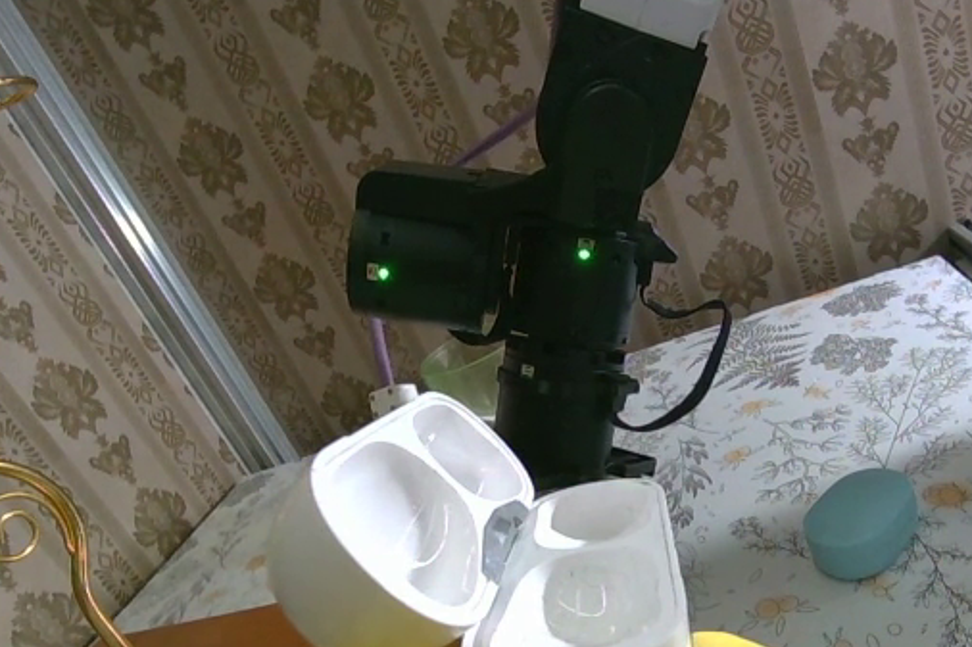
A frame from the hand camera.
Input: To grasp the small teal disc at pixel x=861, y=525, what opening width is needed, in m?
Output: Approx. 0.053 m.
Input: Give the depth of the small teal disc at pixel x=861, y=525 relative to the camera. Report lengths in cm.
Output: Approx. 33.5 cm.
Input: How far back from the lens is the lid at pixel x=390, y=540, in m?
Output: Approx. 0.069 m.
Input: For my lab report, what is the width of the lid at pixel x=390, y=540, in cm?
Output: Approx. 2.1 cm.
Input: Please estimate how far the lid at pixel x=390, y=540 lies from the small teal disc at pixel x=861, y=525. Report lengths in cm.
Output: Approx. 30.3 cm.
